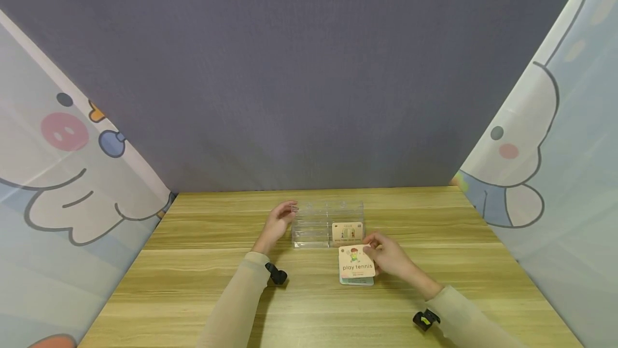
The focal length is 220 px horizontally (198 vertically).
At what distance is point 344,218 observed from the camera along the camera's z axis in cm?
60.5

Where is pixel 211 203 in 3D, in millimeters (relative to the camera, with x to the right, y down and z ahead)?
(-339, 112, 742)

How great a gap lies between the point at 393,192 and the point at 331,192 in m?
0.21

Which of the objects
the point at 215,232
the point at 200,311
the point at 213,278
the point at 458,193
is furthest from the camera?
the point at 458,193

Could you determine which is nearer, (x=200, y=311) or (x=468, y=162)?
(x=200, y=311)

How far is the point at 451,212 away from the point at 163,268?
0.84 metres

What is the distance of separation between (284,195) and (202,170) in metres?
0.28

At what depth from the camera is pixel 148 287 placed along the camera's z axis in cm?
52.9

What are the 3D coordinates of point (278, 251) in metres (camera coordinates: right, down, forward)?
(-0.088, 0.235, 0.592)

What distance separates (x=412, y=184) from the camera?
0.75m

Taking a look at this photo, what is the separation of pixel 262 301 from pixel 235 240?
0.20 meters

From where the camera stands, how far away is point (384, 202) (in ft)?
2.33

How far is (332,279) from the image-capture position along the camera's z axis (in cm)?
53.0

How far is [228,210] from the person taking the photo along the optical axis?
0.71 m

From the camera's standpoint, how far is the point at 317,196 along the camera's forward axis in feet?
2.44

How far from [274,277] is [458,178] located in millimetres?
666

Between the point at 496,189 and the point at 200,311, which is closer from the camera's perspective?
the point at 200,311

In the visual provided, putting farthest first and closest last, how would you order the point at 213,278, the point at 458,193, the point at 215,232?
the point at 458,193 → the point at 215,232 → the point at 213,278

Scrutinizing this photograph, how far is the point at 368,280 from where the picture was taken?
0.52m

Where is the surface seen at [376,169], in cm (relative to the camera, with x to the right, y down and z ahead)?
(20.9, -1.5, 69.4)

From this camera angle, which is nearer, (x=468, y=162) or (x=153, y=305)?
(x=153, y=305)

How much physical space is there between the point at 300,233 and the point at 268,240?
11.9 centimetres

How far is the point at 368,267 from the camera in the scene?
500mm
